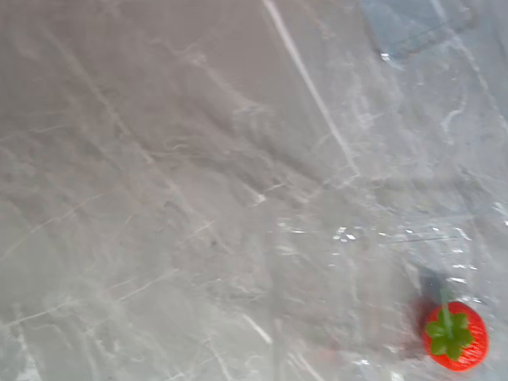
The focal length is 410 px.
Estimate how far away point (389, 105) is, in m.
0.291
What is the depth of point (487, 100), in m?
0.322
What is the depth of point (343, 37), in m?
0.285
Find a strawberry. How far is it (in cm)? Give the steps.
Location: (455, 337)
Edges: (433, 359), (478, 314)
Size in pixels = √((478 - 433)² + (359 - 314)²) = 64 px
True size ≈ 3.8 cm
Depth = focal length × true size / size in pixels = 410 × 3.8 / 64 = 24.3 cm
